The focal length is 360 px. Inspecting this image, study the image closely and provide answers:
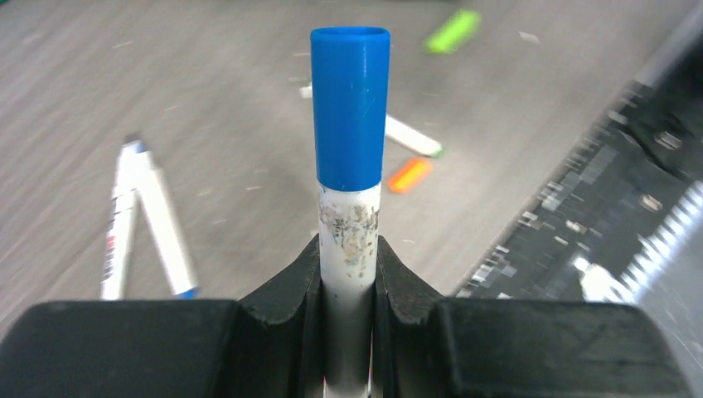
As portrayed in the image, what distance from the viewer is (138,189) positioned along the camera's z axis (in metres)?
0.242

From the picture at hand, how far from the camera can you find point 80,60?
238mm

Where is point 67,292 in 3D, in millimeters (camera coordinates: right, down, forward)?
(-194, 62, 242)

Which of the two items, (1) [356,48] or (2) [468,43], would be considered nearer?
(1) [356,48]

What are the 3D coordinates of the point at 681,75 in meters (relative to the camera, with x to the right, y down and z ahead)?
(0.284, -0.109, 0.306)

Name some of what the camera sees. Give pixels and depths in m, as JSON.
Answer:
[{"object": "blue cap", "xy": [351, 108], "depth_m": 0.066}]

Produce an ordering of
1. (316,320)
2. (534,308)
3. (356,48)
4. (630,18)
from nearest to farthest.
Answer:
(534,308), (356,48), (316,320), (630,18)

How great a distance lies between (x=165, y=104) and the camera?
24.8 centimetres

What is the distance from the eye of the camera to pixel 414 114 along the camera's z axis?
27.7 centimetres

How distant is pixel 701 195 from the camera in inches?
12.55

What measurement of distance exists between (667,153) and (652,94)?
0.053 m

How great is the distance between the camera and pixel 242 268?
0.854 ft

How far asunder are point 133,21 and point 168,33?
0.078 ft

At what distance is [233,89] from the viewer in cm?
25.5

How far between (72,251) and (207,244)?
89 mm

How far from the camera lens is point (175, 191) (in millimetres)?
251

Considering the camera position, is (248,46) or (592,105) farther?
(592,105)

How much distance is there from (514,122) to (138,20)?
0.949 ft
